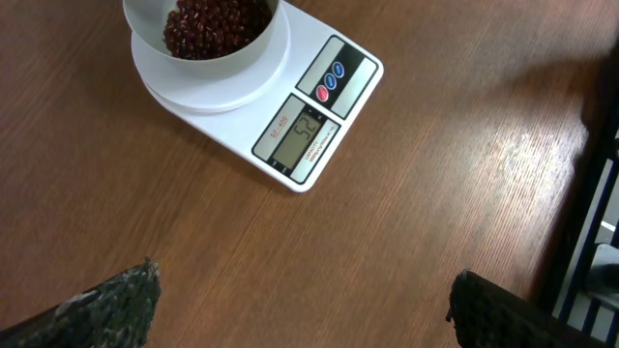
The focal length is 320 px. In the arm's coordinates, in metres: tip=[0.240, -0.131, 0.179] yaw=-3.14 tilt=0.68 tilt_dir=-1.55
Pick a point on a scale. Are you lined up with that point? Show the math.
Scale: pixel (276, 111)
Spot straight below the gripper: (311, 259)
Error right in the image ≈ -0.034 m
Error up in the image ≈ 0.130 m
Image right, in the arm's axes = (cos(yaw), sin(yaw)) = (cos(-3.14), sin(-3.14)) = (-1.000, -0.002)
Image up, in the arm's axes = (-sin(yaw), cos(yaw)) = (0.002, -1.000)
Move = error right × image right + error up × image up = -0.034 × (-1.000, -0.002) + 0.130 × (0.002, -1.000) = (0.034, -0.130) m
Goal = tip + move = (0.240, -0.131) + (0.034, -0.130) = (0.274, -0.261) m
Length of the move = √(0.034² + (-0.130)²) = 0.134 m
Lined up (within 0.02 m)? 0.134 ≥ 0.02, so no
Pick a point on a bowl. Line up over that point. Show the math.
Bowl: pixel (145, 18)
Spot straight below the gripper: (311, 259)
Error right in the image ≈ -0.137 m
Error up in the image ≈ 0.189 m
Image right, in the arm's axes = (cos(yaw), sin(yaw)) = (cos(-3.14), sin(-3.14)) = (-1.000, -0.002)
Image up, in the arm's axes = (-sin(yaw), cos(yaw)) = (0.002, -1.000)
Move = error right × image right + error up × image up = -0.137 × (-1.000, -0.002) + 0.189 × (0.002, -1.000) = (0.137, -0.189) m
Goal = tip + move = (0.240, -0.131) + (0.137, -0.189) = (0.377, -0.320) m
Length of the move = √(0.137² + (-0.189)²) = 0.233 m
Lined up to begin with (within 0.02 m)? 0.233 ≥ 0.02, so no
